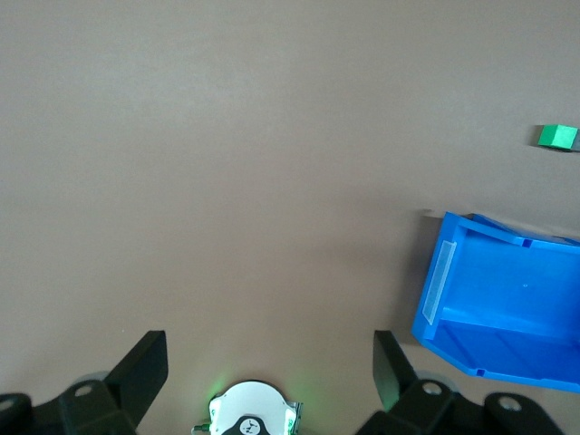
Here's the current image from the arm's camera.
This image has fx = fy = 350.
point [447, 248] camera range: 24.3 inches
point [447, 248] to point [411, 77] straight line: 12.0 inches
est. distance point [227, 249] to point [420, 252]: 14.7 inches
camera-to-point [411, 77] distance: 23.6 inches
point [188, 130] ↔ point [127, 84] distance: 5.2 inches
depth at point [127, 84]: 24.2 inches
